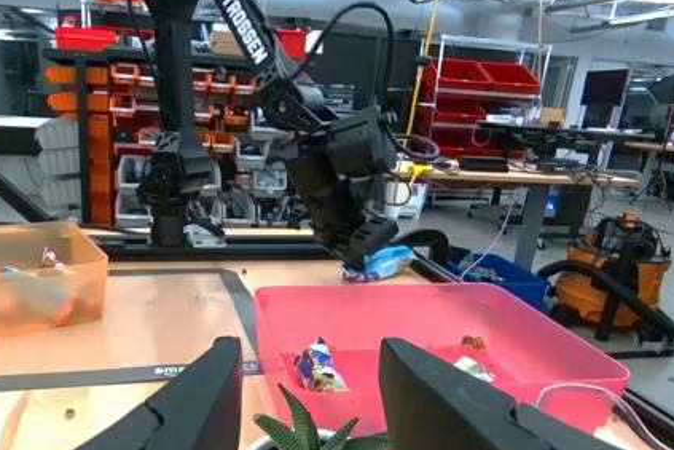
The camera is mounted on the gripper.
Along the gripper's pointing direction, the pink bin located at (537, 356) lies ahead of the fingertips by 32cm.
Horizontally, the pink bin located at (537, 356) is offset from the gripper to the right.
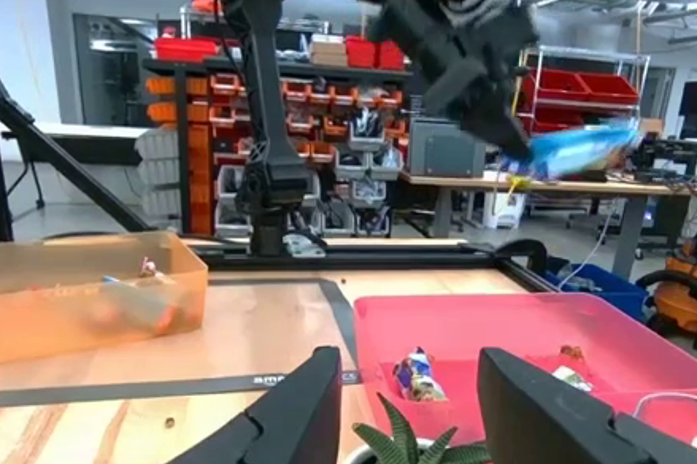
Along the gripper's pointing direction, the pink bin located at (456, 324) lies ahead of the fingertips by 37cm.
Horizontally, the pink bin located at (456, 324) is offset from the gripper to the right.
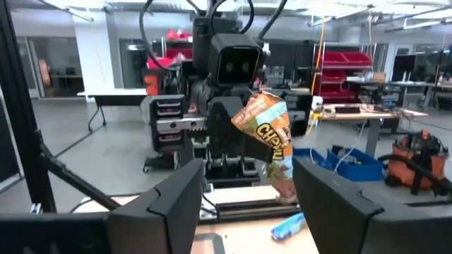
Along the gripper's pointing direction, the wrapper located at (261, 120) lies ahead of the fingertips by 6cm.
Horizontally, the wrapper located at (261, 120) is offset from the gripper to the right.
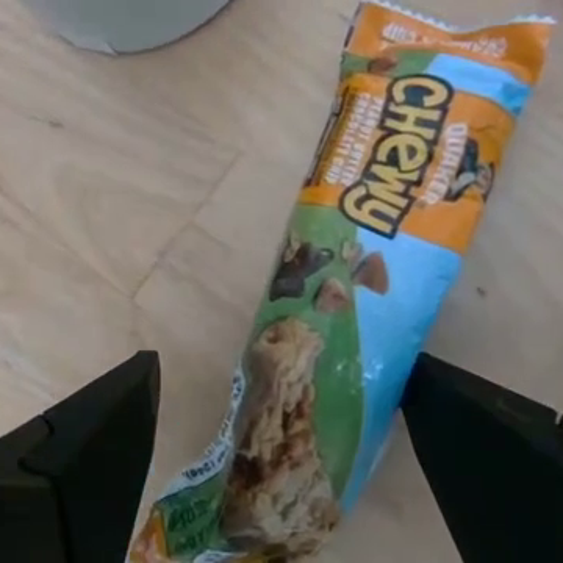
Along the gripper's pointing direction, the wrapper located at (440, 78) lies ahead of the fingertips by 1cm.
Horizontally, the wrapper located at (440, 78) is offset from the gripper to the right.
